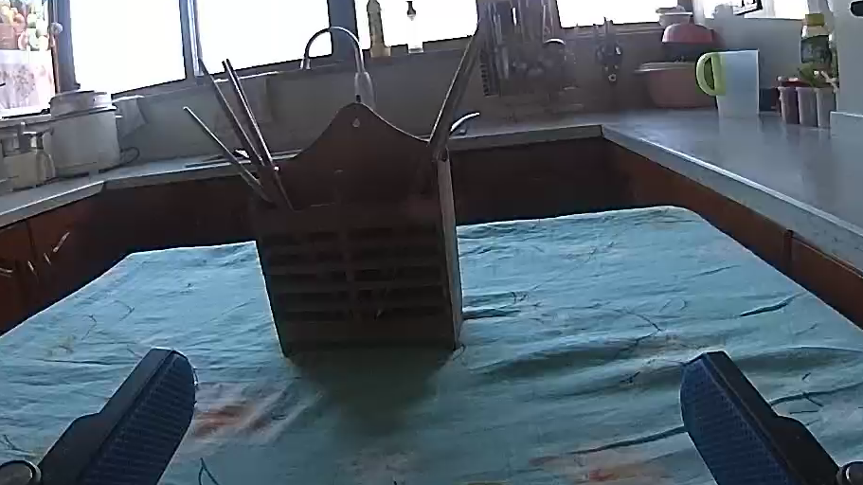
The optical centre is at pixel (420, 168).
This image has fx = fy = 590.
In m, what is the displacement from the camera's optical center to the rice cooker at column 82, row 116? Use the axes x right, y down, z forward.
Answer: (-1.130, -0.207, 1.627)
